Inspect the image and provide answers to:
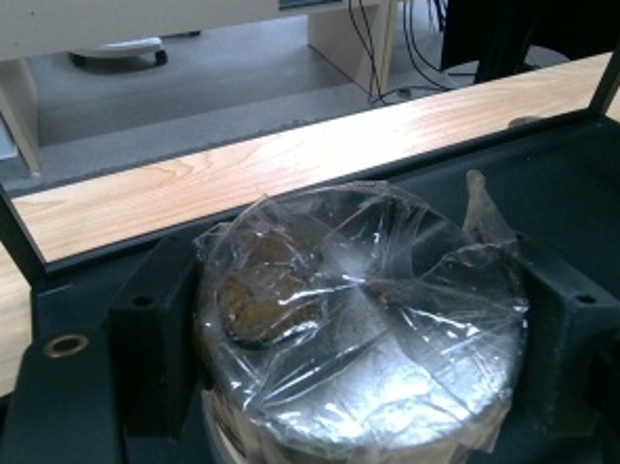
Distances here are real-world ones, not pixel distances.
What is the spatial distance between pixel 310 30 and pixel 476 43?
102.0cm

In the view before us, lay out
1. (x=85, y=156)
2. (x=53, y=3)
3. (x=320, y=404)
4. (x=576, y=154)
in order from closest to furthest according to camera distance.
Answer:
(x=320, y=404)
(x=576, y=154)
(x=53, y=3)
(x=85, y=156)

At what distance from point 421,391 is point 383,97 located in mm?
1802

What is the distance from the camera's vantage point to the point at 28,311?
24.8cm

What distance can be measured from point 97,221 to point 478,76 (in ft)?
4.553

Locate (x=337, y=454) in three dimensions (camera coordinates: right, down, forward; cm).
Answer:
(0.4, 3.2, 6.5)

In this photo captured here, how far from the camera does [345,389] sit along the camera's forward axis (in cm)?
7.0

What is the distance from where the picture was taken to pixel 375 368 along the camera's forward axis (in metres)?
0.073

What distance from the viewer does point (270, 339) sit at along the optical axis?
7.6cm

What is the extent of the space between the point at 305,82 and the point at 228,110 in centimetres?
38.9

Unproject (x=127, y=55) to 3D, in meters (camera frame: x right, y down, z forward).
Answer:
(-0.771, -0.744, 1.887)

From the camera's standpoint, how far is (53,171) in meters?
1.407

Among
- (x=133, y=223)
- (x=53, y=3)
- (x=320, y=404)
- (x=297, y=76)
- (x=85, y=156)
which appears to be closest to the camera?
(x=320, y=404)

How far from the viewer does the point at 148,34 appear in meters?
1.343

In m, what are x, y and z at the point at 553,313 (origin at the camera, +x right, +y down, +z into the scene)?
(0.041, 0.014, 0.077)

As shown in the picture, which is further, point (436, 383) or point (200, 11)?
point (200, 11)

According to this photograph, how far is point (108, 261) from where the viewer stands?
241 mm

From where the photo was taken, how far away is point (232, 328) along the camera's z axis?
0.254 ft

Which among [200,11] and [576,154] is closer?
[576,154]

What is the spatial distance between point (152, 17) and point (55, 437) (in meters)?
1.488

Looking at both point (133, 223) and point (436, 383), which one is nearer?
point (436, 383)

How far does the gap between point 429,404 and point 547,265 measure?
0.036 m

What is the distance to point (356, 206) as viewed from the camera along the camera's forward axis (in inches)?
3.87
